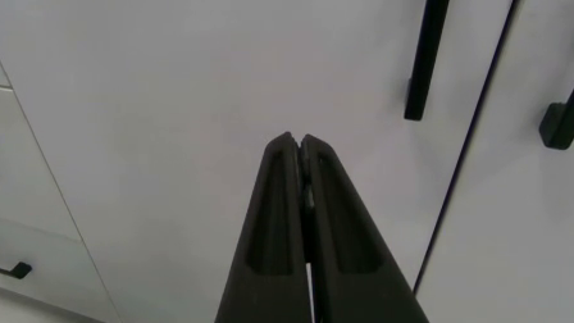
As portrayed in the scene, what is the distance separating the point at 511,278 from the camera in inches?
12.14

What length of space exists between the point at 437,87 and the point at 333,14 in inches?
2.77

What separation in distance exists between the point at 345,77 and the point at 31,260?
518 millimetres

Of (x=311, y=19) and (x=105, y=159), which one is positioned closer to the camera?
(x=311, y=19)

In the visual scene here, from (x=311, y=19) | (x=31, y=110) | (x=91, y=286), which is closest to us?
(x=311, y=19)

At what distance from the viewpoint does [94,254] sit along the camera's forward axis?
474mm

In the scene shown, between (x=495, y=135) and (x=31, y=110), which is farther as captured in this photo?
(x=31, y=110)

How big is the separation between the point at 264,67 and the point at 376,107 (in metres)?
0.072

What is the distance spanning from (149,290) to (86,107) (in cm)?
26.3

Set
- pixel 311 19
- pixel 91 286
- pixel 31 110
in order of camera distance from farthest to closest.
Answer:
pixel 91 286, pixel 31 110, pixel 311 19

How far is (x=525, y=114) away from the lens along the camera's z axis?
231mm

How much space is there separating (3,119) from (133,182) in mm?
132

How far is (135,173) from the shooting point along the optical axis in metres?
0.356

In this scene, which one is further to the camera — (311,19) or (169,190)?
(169,190)

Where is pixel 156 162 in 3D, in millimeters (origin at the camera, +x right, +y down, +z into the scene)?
(-107, 1, 338)

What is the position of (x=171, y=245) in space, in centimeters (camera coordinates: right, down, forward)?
(-11.6, 8.4, 41.2)

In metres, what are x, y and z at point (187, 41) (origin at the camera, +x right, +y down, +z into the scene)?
(-0.063, -0.076, 0.260)

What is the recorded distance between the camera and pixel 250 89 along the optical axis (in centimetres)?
26.8

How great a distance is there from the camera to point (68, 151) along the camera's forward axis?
14.40 inches

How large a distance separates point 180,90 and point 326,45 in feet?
0.358

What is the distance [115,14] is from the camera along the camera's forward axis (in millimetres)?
263

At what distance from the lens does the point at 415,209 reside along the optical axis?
29.1cm

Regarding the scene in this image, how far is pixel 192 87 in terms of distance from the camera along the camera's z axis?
28.0 cm
